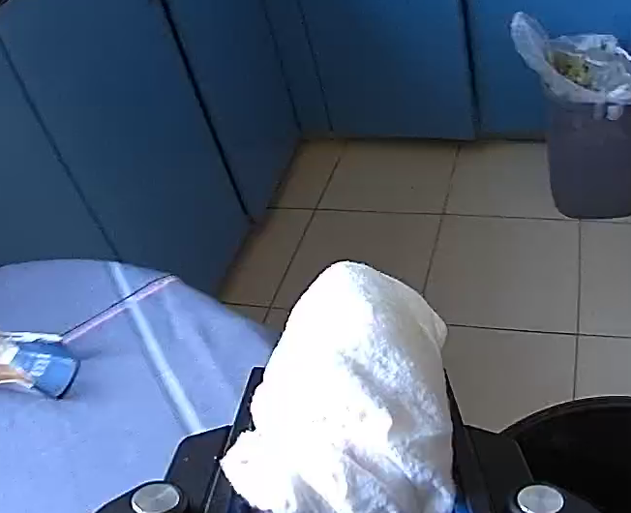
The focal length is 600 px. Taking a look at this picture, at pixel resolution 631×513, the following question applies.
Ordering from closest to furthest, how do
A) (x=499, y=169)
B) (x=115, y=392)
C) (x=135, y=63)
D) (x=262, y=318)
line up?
(x=115, y=392), (x=135, y=63), (x=262, y=318), (x=499, y=169)

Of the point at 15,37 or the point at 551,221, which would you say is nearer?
the point at 15,37

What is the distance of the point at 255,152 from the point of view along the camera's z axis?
1.333 m

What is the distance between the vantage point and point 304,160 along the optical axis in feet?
5.045

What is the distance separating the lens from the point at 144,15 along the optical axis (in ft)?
3.065

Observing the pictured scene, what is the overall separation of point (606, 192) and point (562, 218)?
118 mm

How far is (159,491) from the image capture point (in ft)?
0.260

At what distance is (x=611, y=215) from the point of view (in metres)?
1.141

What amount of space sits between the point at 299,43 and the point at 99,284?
1.088m

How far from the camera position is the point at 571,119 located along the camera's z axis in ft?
3.342

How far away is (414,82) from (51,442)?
3.944ft

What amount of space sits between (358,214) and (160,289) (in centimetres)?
98.3

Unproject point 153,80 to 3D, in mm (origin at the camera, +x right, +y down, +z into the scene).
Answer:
(-283, -302, 978)

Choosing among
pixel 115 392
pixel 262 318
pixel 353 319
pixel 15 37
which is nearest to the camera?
pixel 353 319

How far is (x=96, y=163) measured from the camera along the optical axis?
872mm

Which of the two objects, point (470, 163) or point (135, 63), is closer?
point (135, 63)

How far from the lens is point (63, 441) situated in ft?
1.049

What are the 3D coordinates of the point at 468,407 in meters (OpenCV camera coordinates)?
(0.250, 0.248, 0.939)

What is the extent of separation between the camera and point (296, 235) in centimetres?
133.8

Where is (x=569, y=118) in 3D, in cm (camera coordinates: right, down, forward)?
(46.8, -25.5, 101.5)

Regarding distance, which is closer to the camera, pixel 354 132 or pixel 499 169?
pixel 499 169

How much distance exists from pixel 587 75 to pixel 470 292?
47.3 centimetres

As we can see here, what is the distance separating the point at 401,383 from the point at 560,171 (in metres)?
1.169
